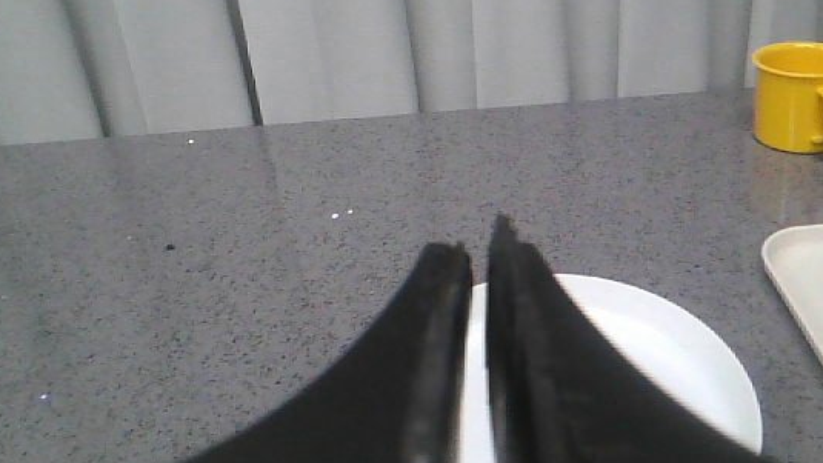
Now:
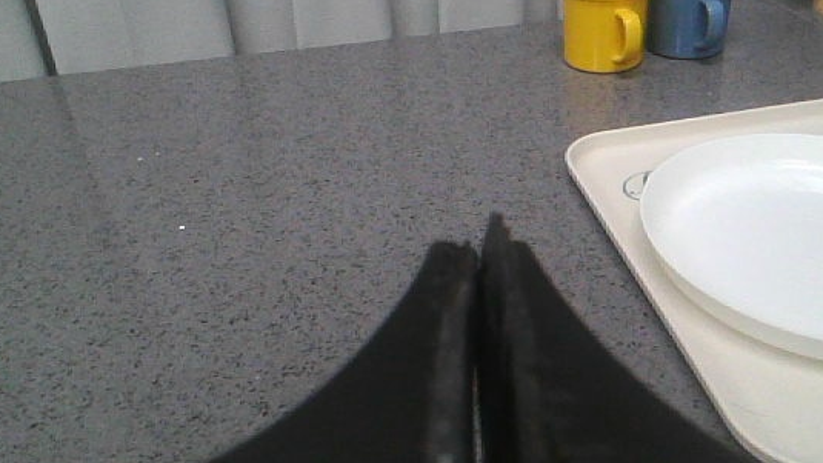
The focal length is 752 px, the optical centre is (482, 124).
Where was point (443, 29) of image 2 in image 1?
[622, 94]
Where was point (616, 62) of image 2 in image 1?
[815, 142]
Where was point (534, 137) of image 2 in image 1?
[723, 223]
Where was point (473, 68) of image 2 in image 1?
[653, 138]
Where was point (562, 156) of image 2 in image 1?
[756, 249]
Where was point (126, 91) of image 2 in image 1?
[323, 144]
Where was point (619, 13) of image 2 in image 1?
[821, 91]
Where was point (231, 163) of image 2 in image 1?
[417, 227]
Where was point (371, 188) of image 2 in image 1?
[552, 267]
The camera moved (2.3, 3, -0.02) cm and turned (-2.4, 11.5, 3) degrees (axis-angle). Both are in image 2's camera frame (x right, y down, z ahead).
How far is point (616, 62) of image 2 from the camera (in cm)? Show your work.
Same point in image 1: (815, 142)
Lens distortion: small
With the camera's turn undone = (815, 142) rotated by (2.4, -11.5, -3) degrees = (647, 98)
Disparity in y = 98 - 62 = 36 px
Pixels from centre = 98 - 124 = -26 px
Depth = (focal length × move down - pixels from centre × move ahead) / disparity = (752 × 3 - (-26) × (-0.02)) / 36 = (2256 - 0.52) / 36 = 2255.48 / 36 = 62.7 cm
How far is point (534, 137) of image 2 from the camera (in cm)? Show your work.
Same point in image 1: (723, 223)
Lens distortion: small
With the camera's turn undone = (723, 223) rotated by (2.4, -11.5, -3) degrees = (568, 179)
Disparity in y = 179 - 137 = 42 px
Pixels from centre = 179 - 124 = 55 px
Depth = (focal length × move down - pixels from centre × move ahead) / disparity = (752 × 3 - 55 × (-0.02)) / 42 = (2256 - (-1.1)) / 42 = 2257.1 / 42 = 53.7 cm
